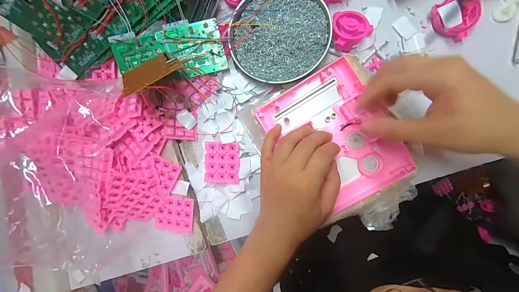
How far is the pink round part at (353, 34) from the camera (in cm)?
30.1
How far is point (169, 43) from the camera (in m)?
0.306
